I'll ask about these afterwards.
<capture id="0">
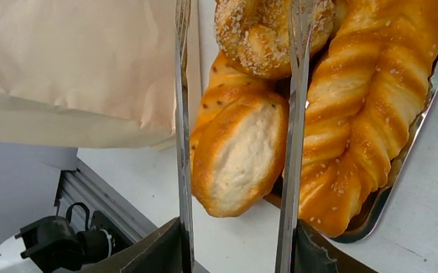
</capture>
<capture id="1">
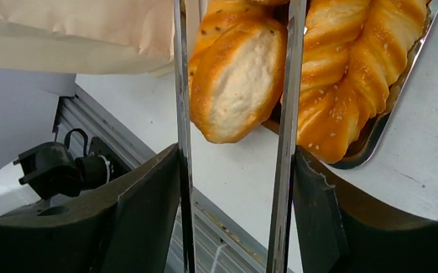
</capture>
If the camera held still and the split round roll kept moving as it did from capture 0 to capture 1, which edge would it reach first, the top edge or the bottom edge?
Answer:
the top edge
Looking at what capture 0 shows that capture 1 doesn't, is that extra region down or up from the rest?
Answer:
up
